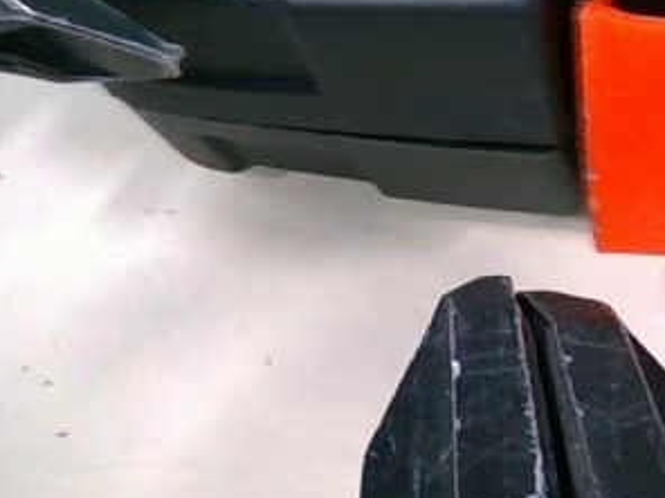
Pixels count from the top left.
- depth reading for the surface at <252, 447>: 14.9 centimeters
- camera range to the surface at <329, 173>: 16.4 centimeters
- estimated depth of the surface at <374, 476>: 7.3 centimeters
- 3D distance between the surface at <124, 265> and the surface at <257, 472>: 5.4 centimeters
- distance camera to the surface at <416, 393>: 8.1 centimeters
